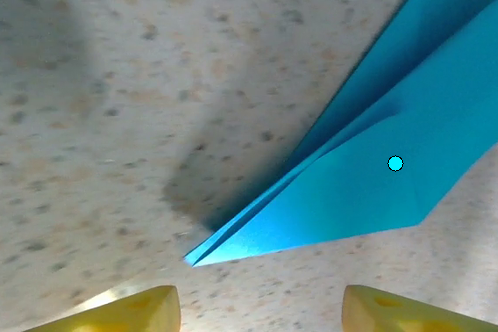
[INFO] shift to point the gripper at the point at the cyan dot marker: 2.2 inches to the right, 0.5 inches up
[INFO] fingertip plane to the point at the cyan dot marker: 2.4 inches
